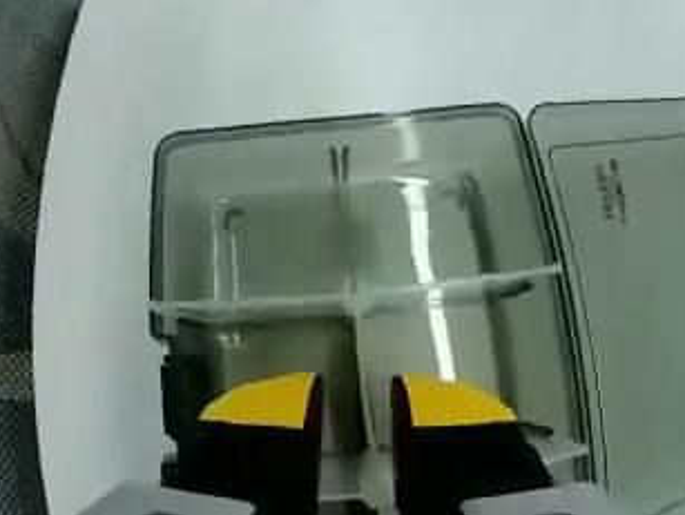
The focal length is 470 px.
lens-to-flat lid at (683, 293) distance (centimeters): 14.1
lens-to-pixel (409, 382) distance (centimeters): 10.6
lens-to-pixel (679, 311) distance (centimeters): 14.0
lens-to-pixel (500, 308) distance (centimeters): 16.7
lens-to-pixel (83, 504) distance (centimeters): 15.4
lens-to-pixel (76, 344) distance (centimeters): 17.0
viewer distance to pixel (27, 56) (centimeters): 19.7
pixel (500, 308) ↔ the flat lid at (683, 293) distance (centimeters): 7.1
